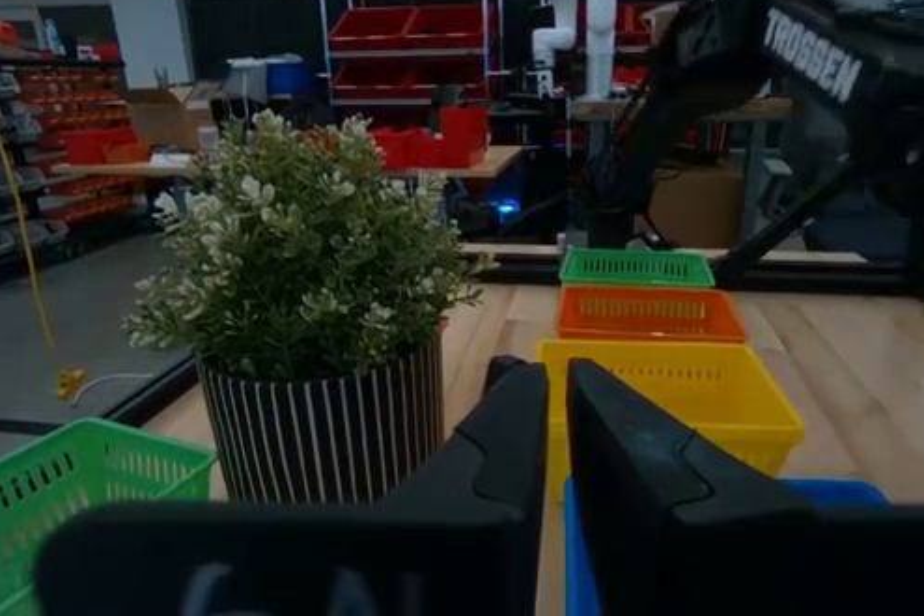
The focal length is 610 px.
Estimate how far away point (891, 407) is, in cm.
48.3
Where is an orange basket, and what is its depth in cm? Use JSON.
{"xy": [607, 314], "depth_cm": 58.3}
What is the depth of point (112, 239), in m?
3.627
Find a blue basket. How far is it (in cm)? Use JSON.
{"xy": [852, 488], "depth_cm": 28.6}
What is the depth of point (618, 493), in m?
0.075
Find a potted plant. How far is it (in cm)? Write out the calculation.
Location: (312, 279)
Endpoints: (158, 274), (439, 344)
Span in pixels = √((439 - 158)² + (344 - 274)²) = 290 px
Real span ≈ 14.2 cm
Depth = focal length · real span / span in pixels = 610 · 14.2 / 290 = 29.9 cm
